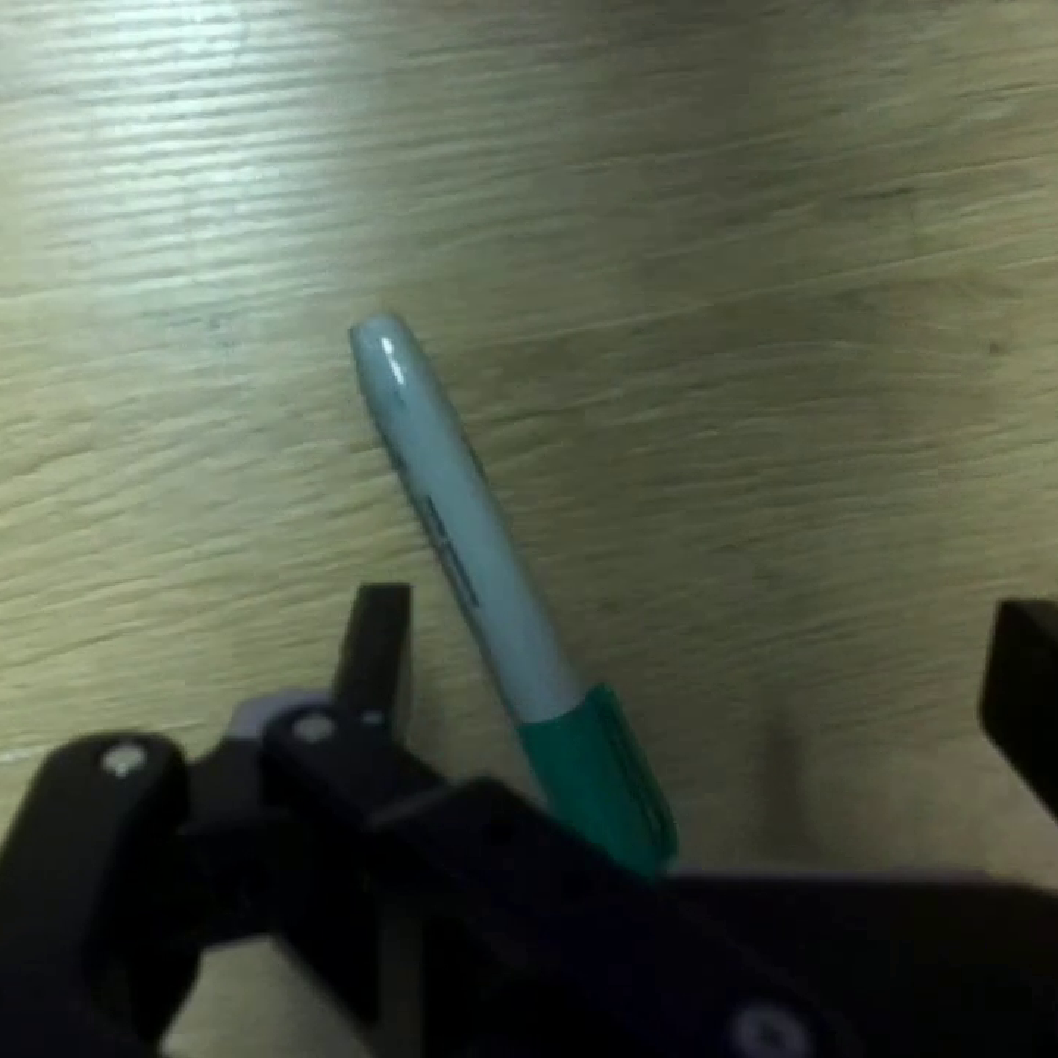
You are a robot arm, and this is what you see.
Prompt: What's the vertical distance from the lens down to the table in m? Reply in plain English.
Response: The camera is at 0.238 meters.

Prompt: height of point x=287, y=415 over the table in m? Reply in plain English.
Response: Its height is 0.000 meters.

